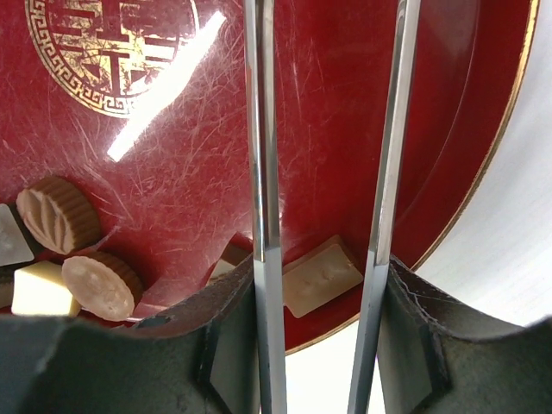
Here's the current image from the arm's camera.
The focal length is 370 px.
Pushing the gold emblem near 109,42 leftward: does that bring it nearer the image centre?
No
Is the red plate near 78,66 neither left of the centre nor in the exact middle of the photo?
No
